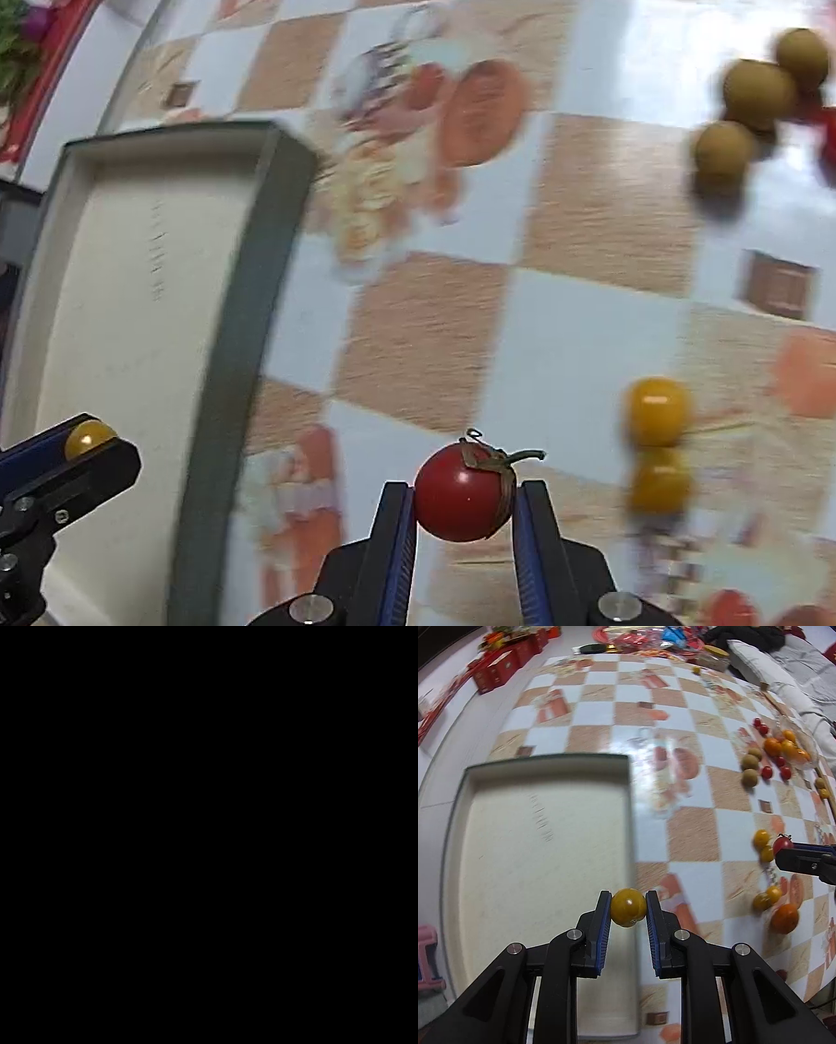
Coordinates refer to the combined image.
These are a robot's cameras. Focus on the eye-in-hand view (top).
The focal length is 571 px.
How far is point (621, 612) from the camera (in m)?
0.07
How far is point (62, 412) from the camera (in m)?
0.30
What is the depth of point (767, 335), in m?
0.17
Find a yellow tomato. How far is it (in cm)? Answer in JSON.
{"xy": [89, 437], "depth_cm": 17.2}
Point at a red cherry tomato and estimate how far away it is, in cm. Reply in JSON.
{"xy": [462, 492], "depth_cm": 11.8}
